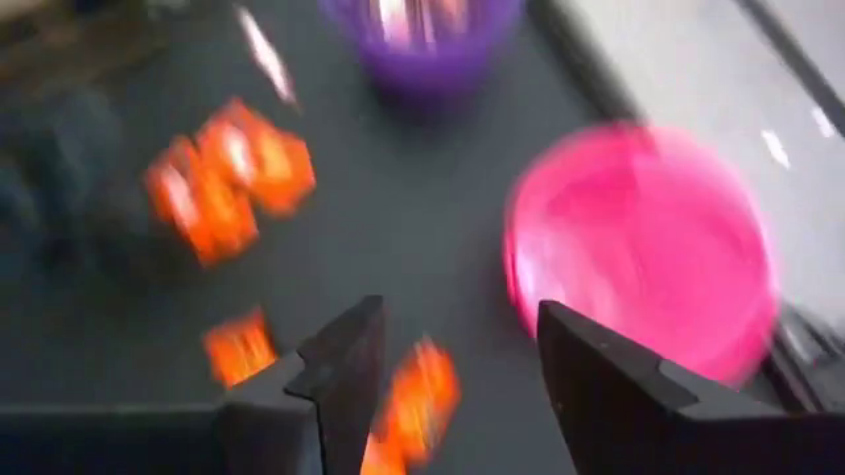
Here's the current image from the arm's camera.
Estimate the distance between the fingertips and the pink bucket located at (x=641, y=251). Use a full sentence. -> From the fingertips, the distance to the pink bucket located at (x=641, y=251) comes to 9.0 in.
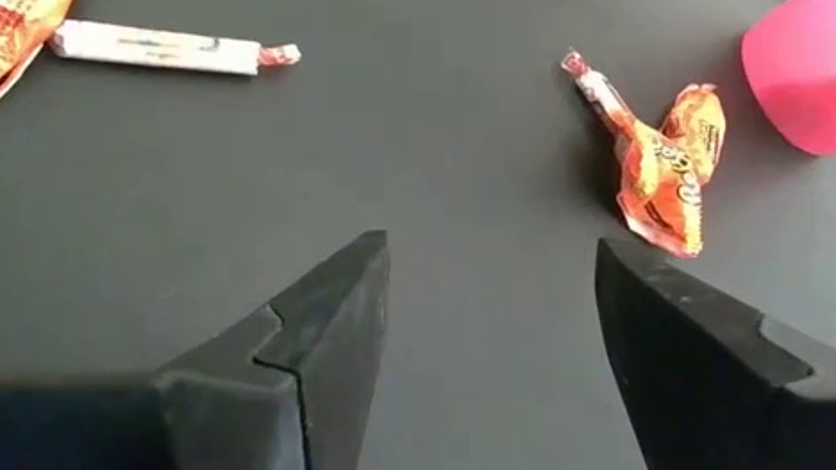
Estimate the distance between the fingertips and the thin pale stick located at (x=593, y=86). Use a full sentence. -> From the fingertips, the distance to the thin pale stick located at (x=593, y=86) comes to 8.5 in.
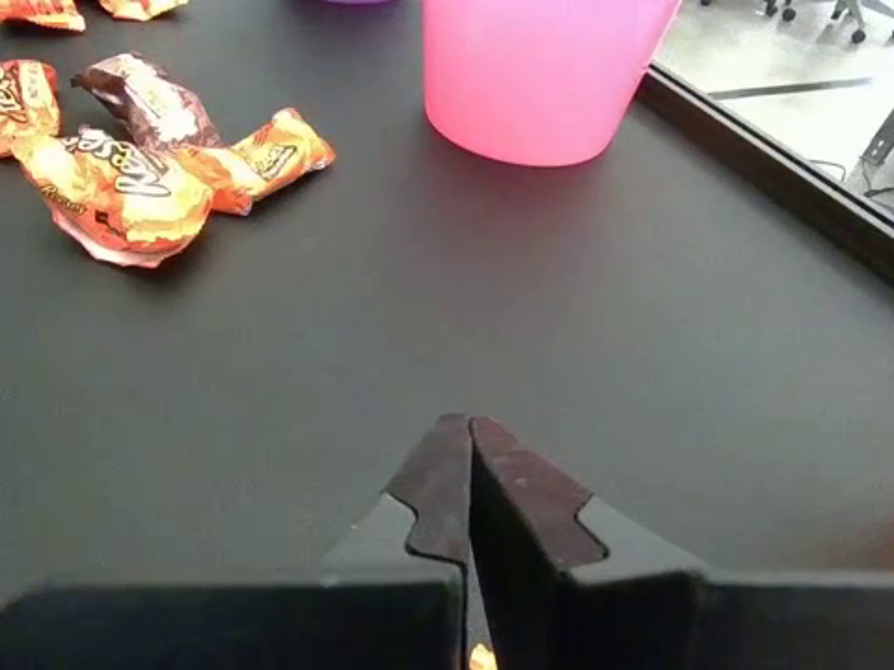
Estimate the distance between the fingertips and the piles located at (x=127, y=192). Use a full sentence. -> From the fingertips, the distance to the piles located at (x=127, y=192) comes to 7.2 in.
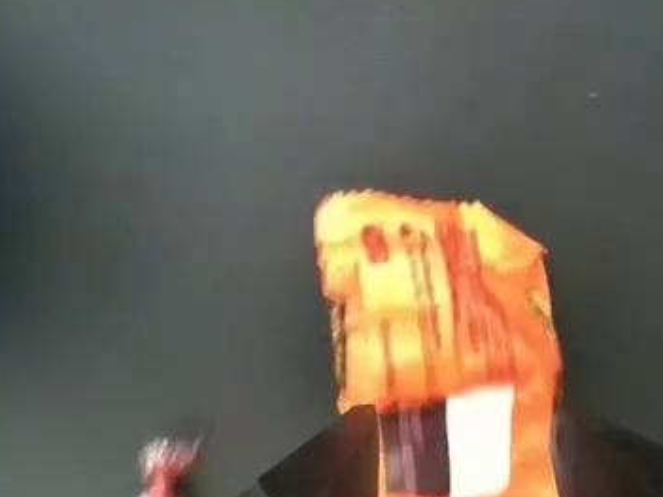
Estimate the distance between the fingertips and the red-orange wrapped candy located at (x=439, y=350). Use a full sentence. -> From the fingertips, the distance to the red-orange wrapped candy located at (x=439, y=350) comes to 1.0 in.
